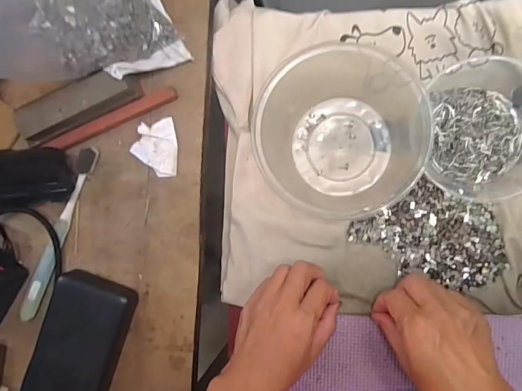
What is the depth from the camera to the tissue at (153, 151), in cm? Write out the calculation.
Edge pixels: (165, 117), (165, 177)
Real size across the line of sight ~ 5.7 cm
Size in pixels = 177 - 117 = 60 px
Focal length ~ 380 px
Distance = focal length * real size / size in pixels = 380 * 5.7 / 60 = 36.1 cm
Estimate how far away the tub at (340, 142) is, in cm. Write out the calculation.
Edge pixels: (250, 130), (432, 130)
Real size across the line of sight ~ 16.6 cm
Size in pixels = 432 - 250 = 182 px
Distance = focal length * real size / size in pixels = 380 * 16.6 / 182 = 34.7 cm
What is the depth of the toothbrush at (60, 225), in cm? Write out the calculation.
Edge pixels: (91, 146), (23, 321)
Real size across the line of sight ~ 18.3 cm
Size in pixels = sqrt((91 - 23)**2 + (321 - 146)**2) = 188 px
Distance = focal length * real size / size in pixels = 380 * 18.3 / 188 = 37.0 cm
